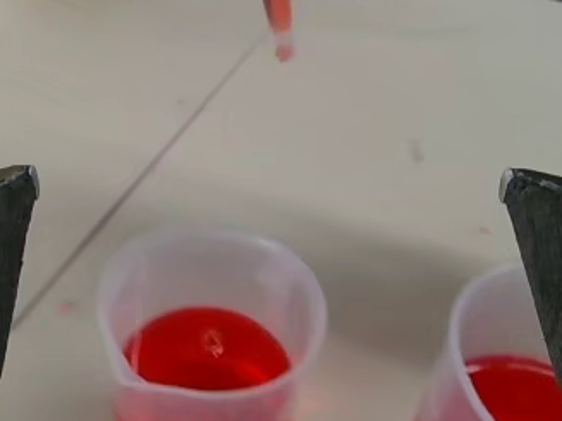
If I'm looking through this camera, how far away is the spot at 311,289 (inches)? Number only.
9.4
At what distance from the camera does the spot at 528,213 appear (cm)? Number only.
10.0
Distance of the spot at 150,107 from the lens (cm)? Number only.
44.9
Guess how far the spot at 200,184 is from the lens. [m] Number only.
0.399
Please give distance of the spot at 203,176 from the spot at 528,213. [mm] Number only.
316
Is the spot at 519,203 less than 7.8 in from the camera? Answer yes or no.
Yes.
